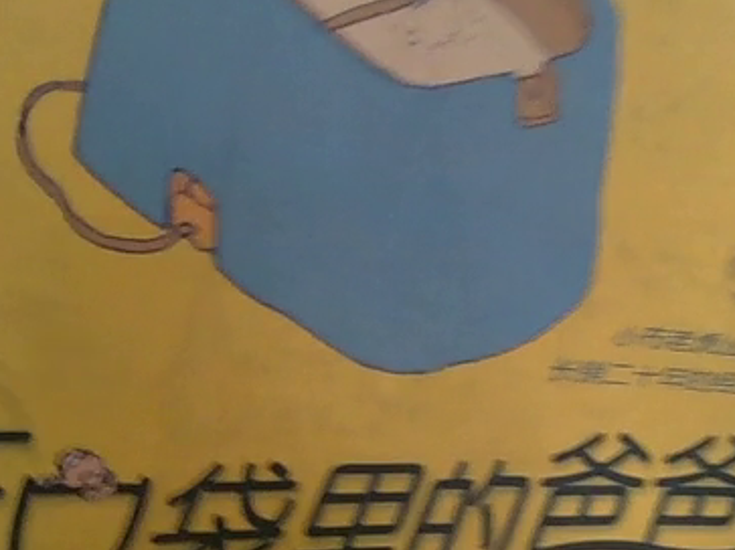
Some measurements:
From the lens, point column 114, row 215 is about 9 cm away.
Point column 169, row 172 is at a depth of 9 cm.
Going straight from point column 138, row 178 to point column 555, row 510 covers 7 cm.
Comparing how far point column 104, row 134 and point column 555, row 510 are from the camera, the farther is point column 555, row 510.
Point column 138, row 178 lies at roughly 9 cm from the camera.
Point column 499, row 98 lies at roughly 10 cm from the camera.
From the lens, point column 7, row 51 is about 8 cm away.
